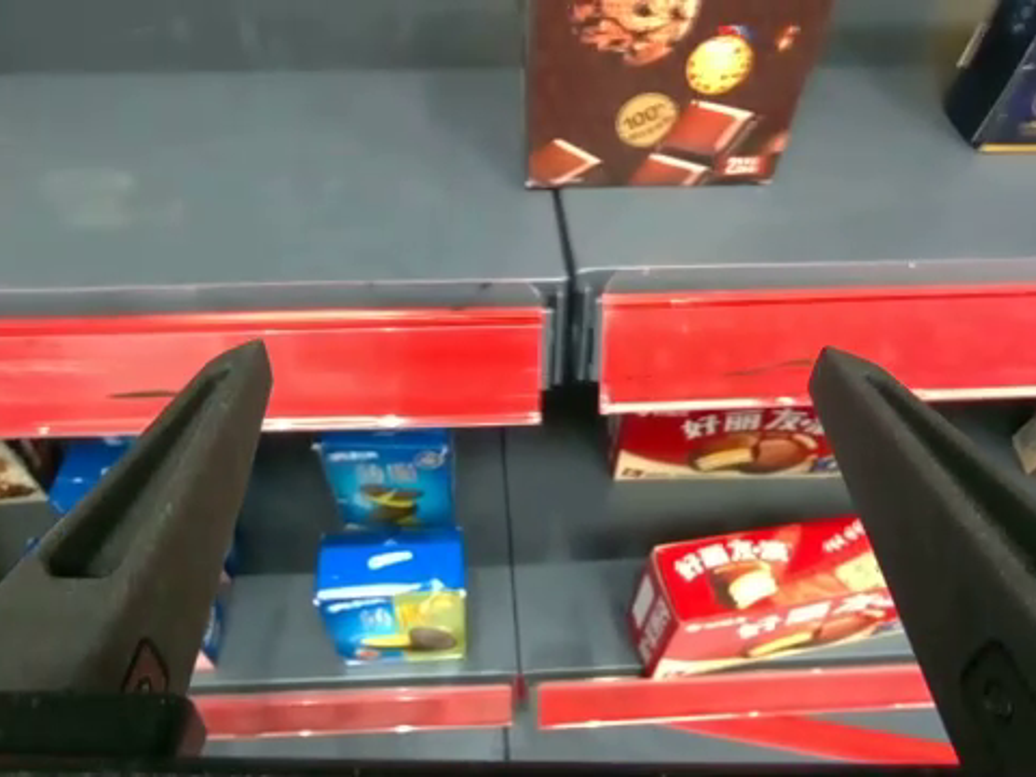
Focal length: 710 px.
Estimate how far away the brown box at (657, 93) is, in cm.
23.5
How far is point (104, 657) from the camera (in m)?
0.068
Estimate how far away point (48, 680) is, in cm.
6.4
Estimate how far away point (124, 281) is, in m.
0.223
